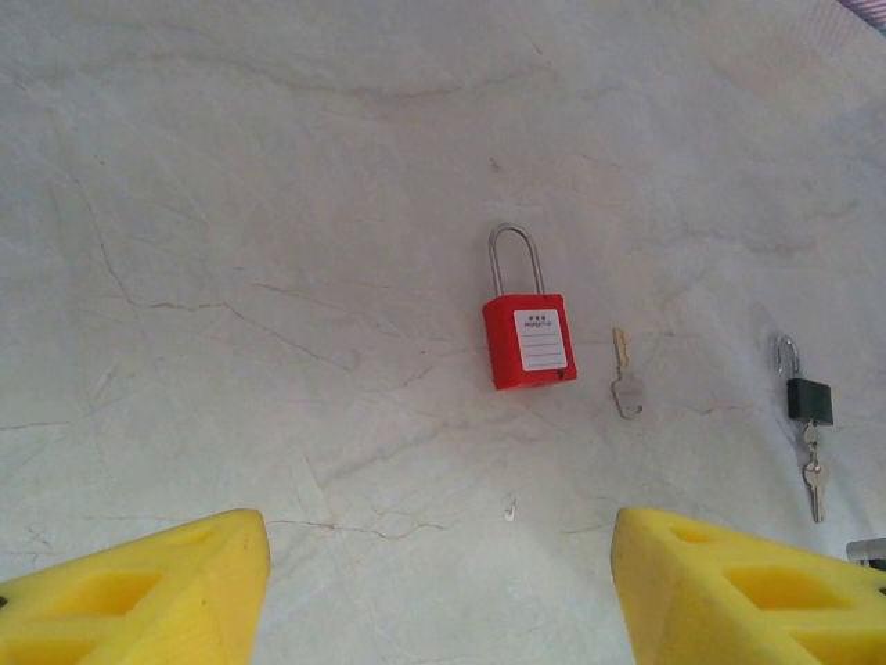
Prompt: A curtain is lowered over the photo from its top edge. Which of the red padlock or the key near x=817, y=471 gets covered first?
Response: the red padlock

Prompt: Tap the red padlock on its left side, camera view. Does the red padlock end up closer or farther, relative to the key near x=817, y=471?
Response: closer

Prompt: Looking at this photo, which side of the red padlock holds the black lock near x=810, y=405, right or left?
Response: right

